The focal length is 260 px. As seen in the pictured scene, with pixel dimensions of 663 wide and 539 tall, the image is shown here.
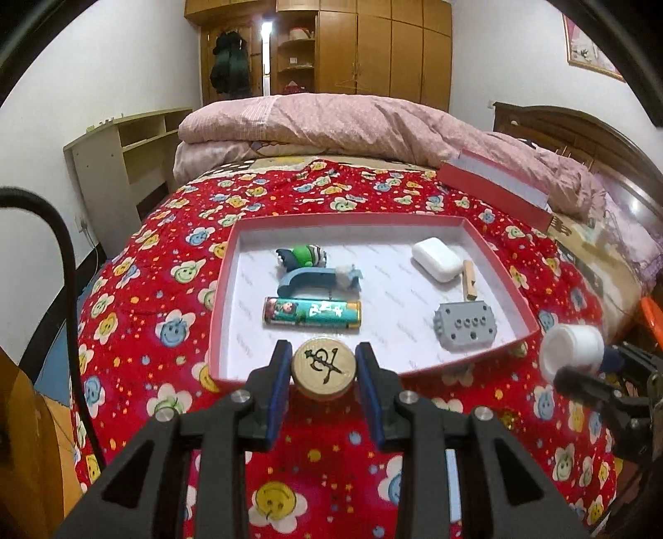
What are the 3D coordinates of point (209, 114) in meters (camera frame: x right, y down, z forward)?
(-0.358, -0.543, 0.631)

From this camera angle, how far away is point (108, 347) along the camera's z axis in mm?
170

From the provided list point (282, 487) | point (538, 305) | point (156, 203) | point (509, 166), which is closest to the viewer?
point (282, 487)

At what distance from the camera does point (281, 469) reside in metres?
0.132

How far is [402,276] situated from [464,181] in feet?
1.207

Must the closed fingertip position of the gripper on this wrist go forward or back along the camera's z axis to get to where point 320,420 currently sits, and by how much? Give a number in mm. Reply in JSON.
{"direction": "forward", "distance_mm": 27}

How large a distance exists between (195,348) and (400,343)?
0.169 metres

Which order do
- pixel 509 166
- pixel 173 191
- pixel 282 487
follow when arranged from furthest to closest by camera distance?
1. pixel 173 191
2. pixel 509 166
3. pixel 282 487

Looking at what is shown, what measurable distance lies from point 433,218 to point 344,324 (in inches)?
7.06

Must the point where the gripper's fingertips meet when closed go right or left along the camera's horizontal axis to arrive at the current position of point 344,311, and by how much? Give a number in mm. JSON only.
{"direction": "right", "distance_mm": 20}

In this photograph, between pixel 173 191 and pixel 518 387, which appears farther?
pixel 173 191

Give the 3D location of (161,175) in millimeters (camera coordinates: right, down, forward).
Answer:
(-1307, -881, 1656)

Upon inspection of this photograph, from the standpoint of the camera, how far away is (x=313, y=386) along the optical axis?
0.349ft

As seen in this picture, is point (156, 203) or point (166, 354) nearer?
point (166, 354)

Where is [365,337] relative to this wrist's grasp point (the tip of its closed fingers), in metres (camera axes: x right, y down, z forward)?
(0.037, 0.010, 0.071)

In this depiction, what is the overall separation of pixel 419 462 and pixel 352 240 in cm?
25.0

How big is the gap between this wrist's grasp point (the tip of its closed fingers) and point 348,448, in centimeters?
8.0

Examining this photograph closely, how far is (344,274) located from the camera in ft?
0.719

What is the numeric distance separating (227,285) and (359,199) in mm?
259

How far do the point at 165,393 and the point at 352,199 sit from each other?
35.0 centimetres

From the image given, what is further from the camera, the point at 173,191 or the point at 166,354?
the point at 173,191

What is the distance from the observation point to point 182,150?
0.685 metres

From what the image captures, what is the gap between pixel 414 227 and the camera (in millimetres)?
283

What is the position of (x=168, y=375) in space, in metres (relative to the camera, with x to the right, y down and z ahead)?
(-0.121, 0.074, 0.167)

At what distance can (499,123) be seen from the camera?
4.996 feet

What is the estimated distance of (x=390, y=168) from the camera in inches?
25.05

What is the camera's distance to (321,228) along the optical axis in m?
0.272
